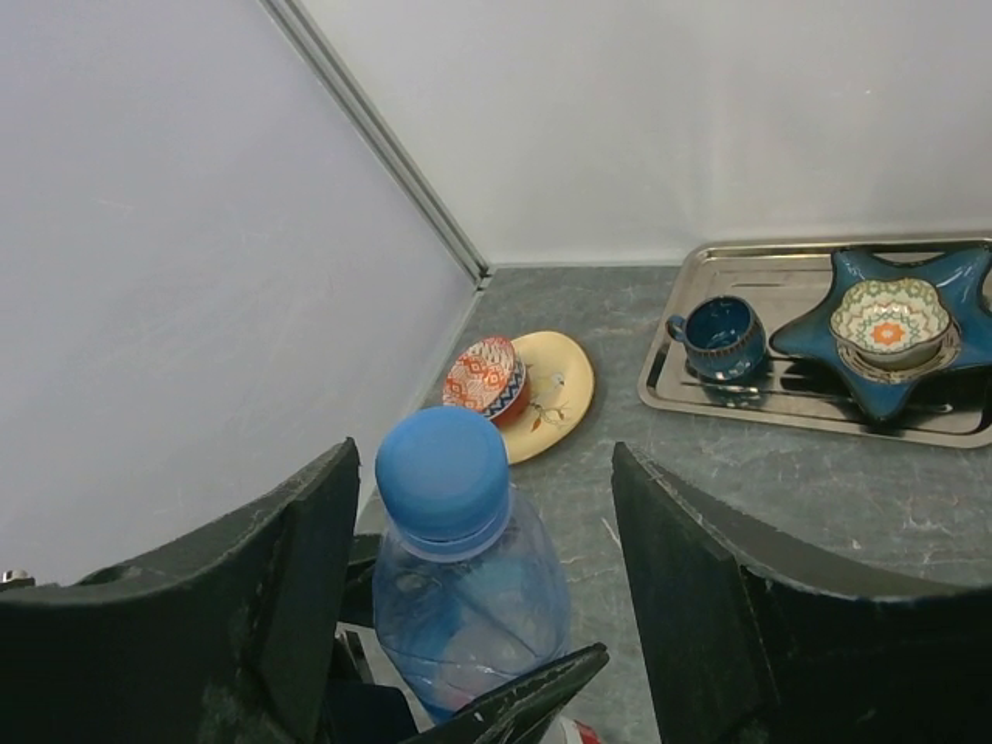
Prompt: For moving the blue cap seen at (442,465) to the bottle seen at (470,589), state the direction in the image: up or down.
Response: down

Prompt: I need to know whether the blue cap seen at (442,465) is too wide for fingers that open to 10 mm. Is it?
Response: Yes.

